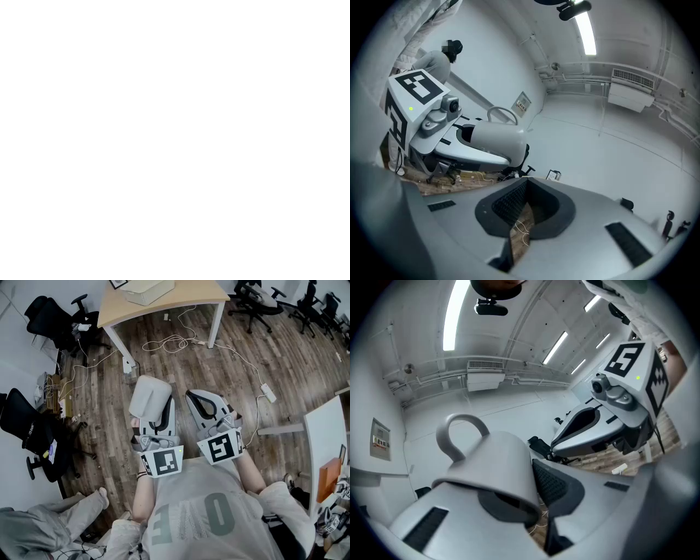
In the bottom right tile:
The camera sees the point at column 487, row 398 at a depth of 204 centimeters.
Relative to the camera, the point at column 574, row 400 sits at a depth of 480 centimeters.
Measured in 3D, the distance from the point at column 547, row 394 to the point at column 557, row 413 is 97 centimeters.
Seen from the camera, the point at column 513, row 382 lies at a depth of 227 centimeters.
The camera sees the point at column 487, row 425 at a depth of 170 centimeters.
